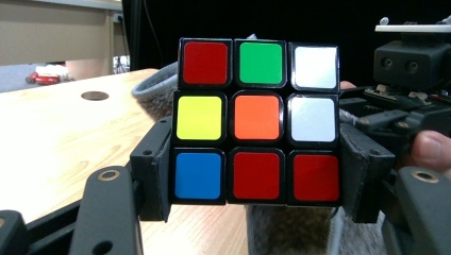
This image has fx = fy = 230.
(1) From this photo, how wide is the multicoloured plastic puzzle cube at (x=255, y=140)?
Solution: Close to 2.4 inches.
